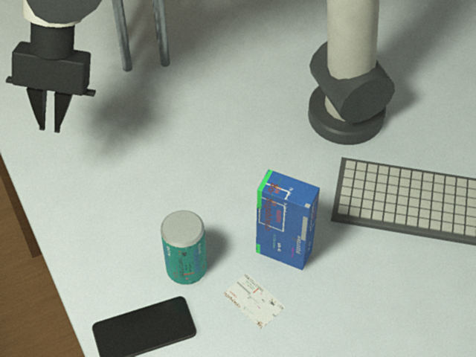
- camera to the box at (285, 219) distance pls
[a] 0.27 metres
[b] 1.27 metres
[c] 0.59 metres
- b
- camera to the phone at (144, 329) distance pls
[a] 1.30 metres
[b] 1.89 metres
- a
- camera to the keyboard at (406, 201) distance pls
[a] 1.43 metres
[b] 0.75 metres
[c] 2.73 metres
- a
